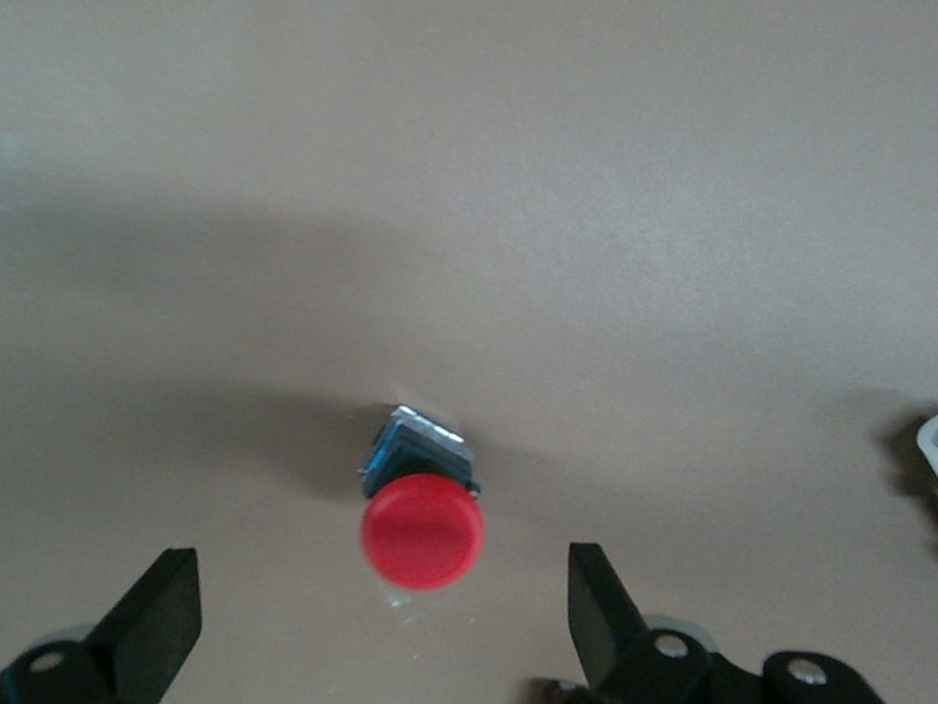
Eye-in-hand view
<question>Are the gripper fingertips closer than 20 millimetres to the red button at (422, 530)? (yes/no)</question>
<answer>No</answer>
